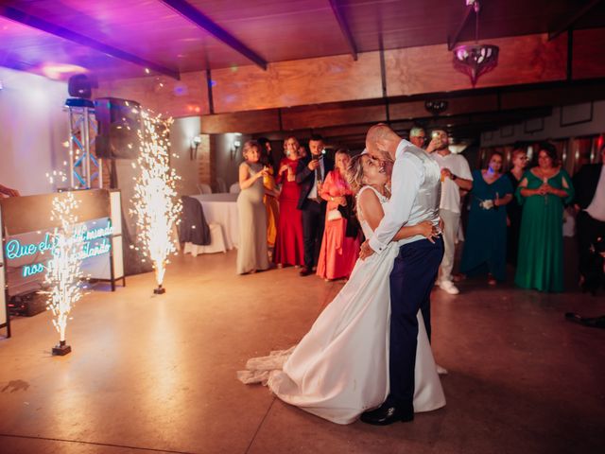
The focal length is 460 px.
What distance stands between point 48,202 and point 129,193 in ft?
7.44

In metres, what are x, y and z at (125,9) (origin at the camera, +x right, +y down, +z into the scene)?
(-1.42, -1.73, 3.65)

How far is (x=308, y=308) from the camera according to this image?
424cm

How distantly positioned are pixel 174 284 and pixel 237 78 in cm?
263

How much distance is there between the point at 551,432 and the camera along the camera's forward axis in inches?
87.1

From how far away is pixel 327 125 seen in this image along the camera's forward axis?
426 inches

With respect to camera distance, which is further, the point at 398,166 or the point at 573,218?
the point at 573,218

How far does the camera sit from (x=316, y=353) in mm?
2490

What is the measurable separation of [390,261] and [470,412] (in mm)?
918

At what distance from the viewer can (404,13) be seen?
4.03 meters

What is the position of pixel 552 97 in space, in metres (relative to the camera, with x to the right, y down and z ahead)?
(4.95, -2.55, 9.04)

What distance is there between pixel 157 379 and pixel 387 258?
5.42 feet

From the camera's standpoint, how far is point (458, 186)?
464cm

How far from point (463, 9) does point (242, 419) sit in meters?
3.71

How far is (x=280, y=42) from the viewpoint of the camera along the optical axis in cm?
471

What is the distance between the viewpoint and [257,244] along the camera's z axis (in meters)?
5.84

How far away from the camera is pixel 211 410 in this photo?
2.48 metres

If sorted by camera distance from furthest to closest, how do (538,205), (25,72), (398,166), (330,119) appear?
(330,119) → (25,72) → (538,205) → (398,166)

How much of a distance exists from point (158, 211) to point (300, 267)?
6.50 ft

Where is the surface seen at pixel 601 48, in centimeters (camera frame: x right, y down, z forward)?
(319, -190, 488)

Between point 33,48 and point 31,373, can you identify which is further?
point 33,48

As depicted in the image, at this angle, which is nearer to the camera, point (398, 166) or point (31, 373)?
point (398, 166)

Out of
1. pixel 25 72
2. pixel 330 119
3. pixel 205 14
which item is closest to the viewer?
pixel 205 14
